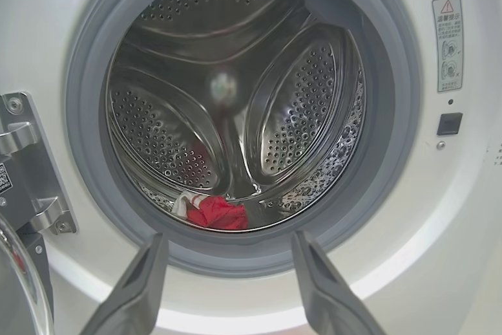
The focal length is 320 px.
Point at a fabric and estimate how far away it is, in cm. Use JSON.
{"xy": [217, 215], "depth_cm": 39.9}
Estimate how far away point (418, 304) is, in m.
0.373
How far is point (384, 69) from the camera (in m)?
0.269
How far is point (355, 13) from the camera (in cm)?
24.8
